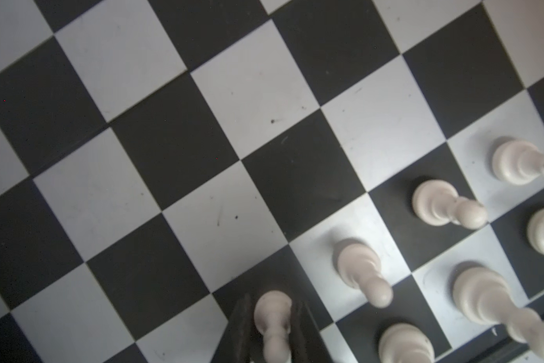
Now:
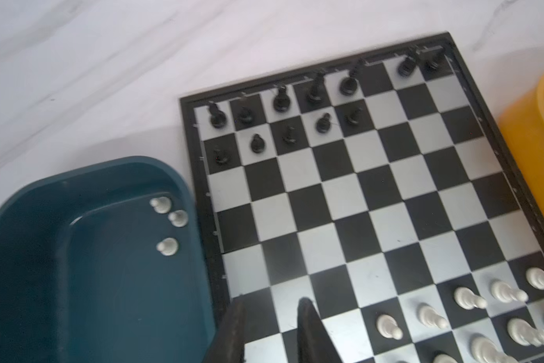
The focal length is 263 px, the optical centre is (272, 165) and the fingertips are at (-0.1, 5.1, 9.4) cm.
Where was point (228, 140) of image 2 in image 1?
out of view
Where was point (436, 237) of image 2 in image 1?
[360, 85]
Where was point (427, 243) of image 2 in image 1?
[342, 105]
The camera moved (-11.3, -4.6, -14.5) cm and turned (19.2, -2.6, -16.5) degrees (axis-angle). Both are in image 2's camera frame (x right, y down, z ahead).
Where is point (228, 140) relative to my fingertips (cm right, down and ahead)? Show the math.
In image 1: out of view, so can't triangulate
Depth by eye ≈ 27.2 cm
Right of the camera ≈ -4.5 cm
Down from the camera ≈ -2.4 cm
From the fingertips = (right, down, depth) - fingertips = (-4.5, -2.4, 27.2) - (-0.1, 5.1, 9.4) = (-4.4, -7.5, 17.8) cm
Between the fingers? no
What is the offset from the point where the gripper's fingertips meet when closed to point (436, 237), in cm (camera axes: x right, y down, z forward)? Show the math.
In image 1: (360, 85)
Lens distortion: small
Without the rotation = (360, 85) rotated by (-19.2, 2.6, 16.5) degrees = (377, 203)
Disparity in x = 377 - 436 = -59 px
Pixels from centre = 377 - 272 = 105 px
Depth = (focal length * move right - pixels from centre * move ahead) / disparity = (263 * (-11.3) - 105 * (-14.5)) / (-59) = (-2971.9 - (-1522.5)) / (-59) = -1449.4 / (-59) = 24.6 cm
Right of the camera ≈ 15.4 cm
Down from the camera ≈ 6.3 cm
From the fingertips = (right, down, depth) - fingertips = (15.4, 6.3, 24.6) - (-0.1, 5.1, 9.4) = (15.5, 1.2, 15.2) cm
Between the fingers? no
